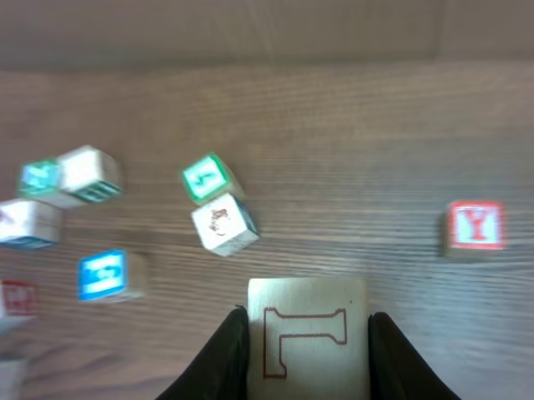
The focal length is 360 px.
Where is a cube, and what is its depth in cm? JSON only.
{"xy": [221, 218], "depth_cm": 25.2}
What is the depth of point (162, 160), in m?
0.314
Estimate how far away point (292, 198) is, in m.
0.281
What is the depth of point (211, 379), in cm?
6.2
